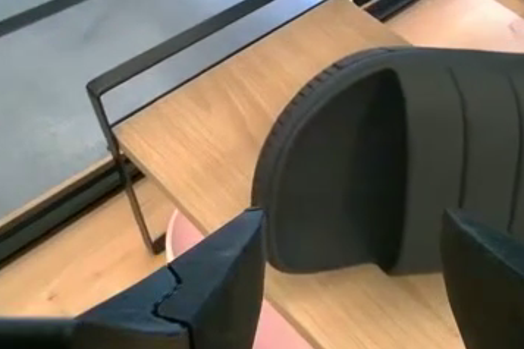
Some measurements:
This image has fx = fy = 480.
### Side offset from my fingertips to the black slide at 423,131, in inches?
1.4 to the right

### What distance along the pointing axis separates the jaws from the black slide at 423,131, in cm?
7.1

